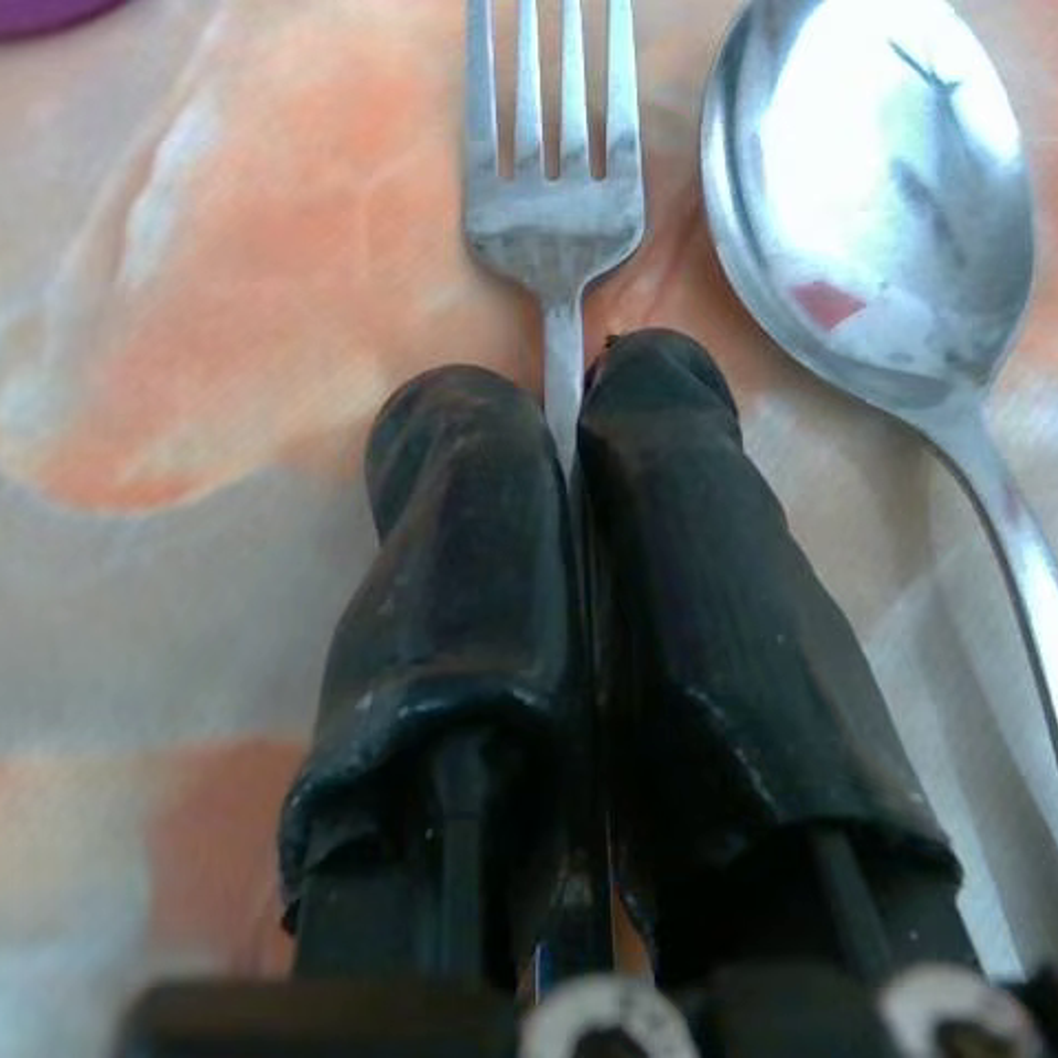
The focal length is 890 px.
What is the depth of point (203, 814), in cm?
8.7
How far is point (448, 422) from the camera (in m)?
0.08
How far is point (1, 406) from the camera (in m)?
0.11
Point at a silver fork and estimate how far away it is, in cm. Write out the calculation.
Pixel: (545, 232)
Edges: (468, 236), (640, 236)
Apparent size = 640 − 468 = 172 px
Real size ≈ 2.2 cm
Distance = focal length × real size ÷ apparent size = 890 × 2.2 ÷ 172 = 11.4 cm
